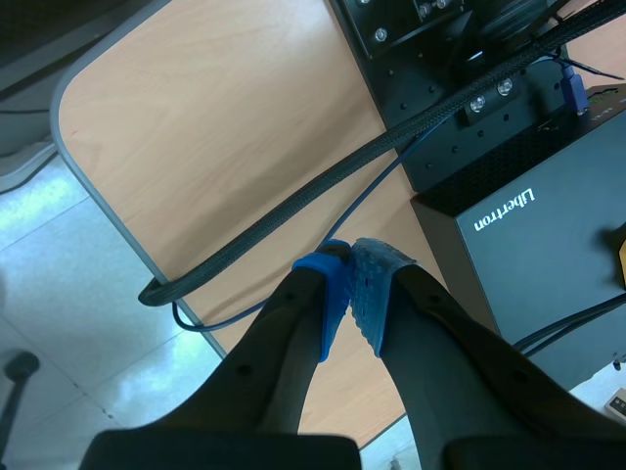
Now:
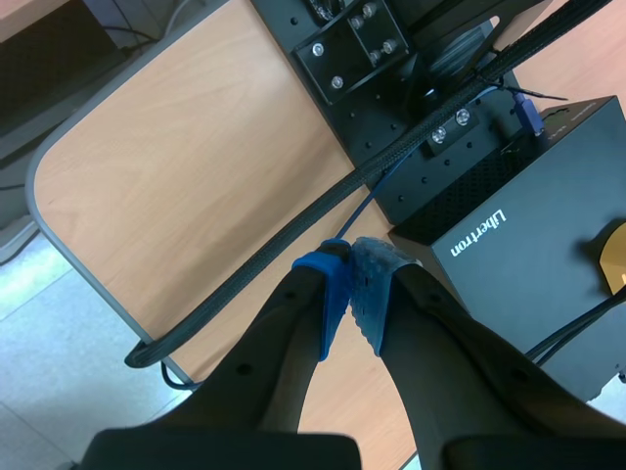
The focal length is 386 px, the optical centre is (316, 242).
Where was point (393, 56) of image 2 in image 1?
[446, 12]
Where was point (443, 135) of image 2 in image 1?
[481, 104]
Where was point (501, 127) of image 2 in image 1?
[541, 102]
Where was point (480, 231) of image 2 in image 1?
[506, 208]
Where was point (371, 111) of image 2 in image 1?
[411, 70]
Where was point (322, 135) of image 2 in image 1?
[357, 91]
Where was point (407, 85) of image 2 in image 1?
[452, 46]
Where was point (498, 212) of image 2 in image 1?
[527, 191]
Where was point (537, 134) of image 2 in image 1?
[580, 113]
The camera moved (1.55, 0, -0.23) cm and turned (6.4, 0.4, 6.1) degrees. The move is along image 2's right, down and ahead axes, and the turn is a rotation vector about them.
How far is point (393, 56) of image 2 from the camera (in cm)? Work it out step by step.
Match in image 1: (446, 12)
Lens distortion: small
Corrected for the turn = (446, 12) rotated by (-6.4, -0.4, -6.1) degrees = (414, 56)
Parallax in x = 414 - 393 = 21 px
Pixels from centre = 414 - 316 = 98 px
Depth = (focal length * move right - pixels from centre * move ahead) / parallax = (386 * 1.55 - 98 * (-0.23)) / 21 = (598.3 - (-22.54)) / 21 = 620.84 / 21 = 29.6 cm
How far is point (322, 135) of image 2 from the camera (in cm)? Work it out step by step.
Match in image 1: (357, 91)
Lens distortion: small
Corrected for the turn = (357, 91) rotated by (-6.4, -0.4, -6.1) degrees = (339, 136)
Parallax in x = 339 - 322 = 17 px
Pixels from centre = 339 - 316 = 23 px
Depth = (focal length * move right - pixels from centre * move ahead) / parallax = (386 * 1.55 - 23 * (-0.23)) / 17 = (598.3 - (-5.29)) / 17 = 603.59 / 17 = 35.5 cm
